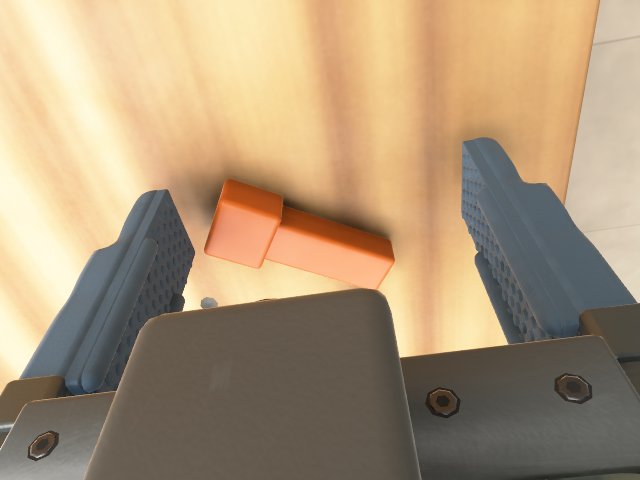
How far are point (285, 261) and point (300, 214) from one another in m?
0.018

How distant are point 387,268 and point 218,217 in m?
0.065

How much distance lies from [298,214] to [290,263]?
1.9 centimetres

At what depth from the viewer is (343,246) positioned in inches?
6.71

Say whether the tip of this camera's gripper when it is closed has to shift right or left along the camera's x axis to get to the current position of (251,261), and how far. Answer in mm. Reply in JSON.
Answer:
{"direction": "left", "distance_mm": 24}

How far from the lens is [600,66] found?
34.90 inches

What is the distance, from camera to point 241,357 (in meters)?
0.051

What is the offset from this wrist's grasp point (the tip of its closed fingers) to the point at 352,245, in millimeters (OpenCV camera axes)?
(13, 15, 14)

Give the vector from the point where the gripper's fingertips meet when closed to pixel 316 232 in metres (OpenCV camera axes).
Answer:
(-0.001, 0.010, 0.011)

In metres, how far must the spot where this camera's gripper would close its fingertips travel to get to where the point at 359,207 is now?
0.024

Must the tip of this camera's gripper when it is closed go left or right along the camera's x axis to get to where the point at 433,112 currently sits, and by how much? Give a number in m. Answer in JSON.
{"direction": "right", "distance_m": 0.038}

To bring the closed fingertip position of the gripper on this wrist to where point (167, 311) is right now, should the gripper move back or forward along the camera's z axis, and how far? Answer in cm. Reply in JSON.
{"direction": "back", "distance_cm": 1.9}

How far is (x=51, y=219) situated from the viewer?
0.179m

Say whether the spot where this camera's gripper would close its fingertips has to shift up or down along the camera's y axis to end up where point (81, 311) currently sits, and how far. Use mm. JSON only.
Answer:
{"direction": "down", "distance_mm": 30}

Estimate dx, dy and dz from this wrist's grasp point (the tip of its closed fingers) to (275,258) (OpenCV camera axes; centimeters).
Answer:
(-1.6, 2.0, 1.6)

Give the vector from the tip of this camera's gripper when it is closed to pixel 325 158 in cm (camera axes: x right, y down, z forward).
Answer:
(0.3, -1.5, 0.6)

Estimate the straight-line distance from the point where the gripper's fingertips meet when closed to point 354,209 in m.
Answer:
0.024

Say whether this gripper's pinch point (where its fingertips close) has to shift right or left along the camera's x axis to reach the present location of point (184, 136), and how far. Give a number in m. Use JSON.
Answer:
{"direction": "left", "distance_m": 0.045}

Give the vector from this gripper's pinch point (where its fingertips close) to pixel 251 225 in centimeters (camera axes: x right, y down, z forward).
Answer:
(-2.3, 0.8, 0.4)

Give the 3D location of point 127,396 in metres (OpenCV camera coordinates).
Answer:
(-0.020, 0.017, 0.050)
